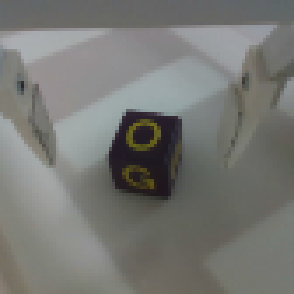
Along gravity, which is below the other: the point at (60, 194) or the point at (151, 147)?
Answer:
the point at (60, 194)
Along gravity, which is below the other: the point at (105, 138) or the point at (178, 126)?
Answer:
the point at (105, 138)
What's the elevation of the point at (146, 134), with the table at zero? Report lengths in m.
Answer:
approximately 0.035 m
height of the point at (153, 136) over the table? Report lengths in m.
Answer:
approximately 0.035 m
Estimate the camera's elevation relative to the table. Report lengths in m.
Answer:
approximately 0.192 m
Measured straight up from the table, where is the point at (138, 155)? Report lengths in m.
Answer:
approximately 0.033 m
